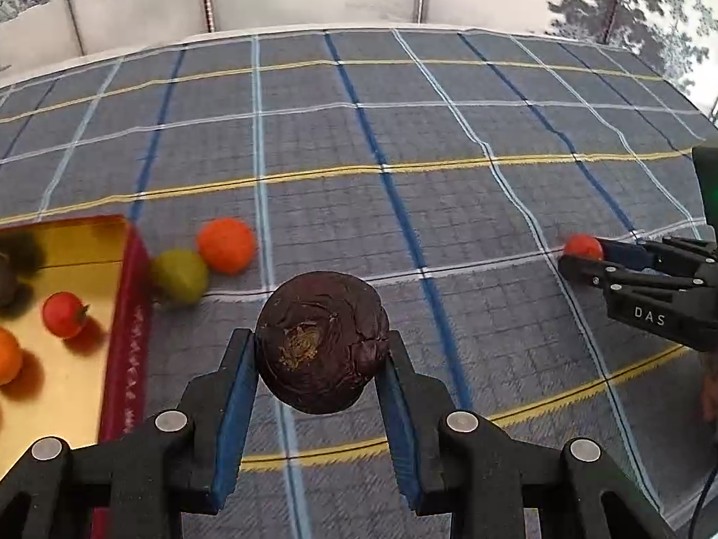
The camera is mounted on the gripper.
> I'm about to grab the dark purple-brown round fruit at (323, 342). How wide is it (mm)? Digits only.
34
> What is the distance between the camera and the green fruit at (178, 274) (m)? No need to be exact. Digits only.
0.25
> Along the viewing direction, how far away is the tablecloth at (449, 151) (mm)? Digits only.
369
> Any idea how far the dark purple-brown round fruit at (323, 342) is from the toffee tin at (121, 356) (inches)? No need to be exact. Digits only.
6
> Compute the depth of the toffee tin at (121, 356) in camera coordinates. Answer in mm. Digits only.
197
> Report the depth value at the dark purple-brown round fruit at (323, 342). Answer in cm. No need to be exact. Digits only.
10
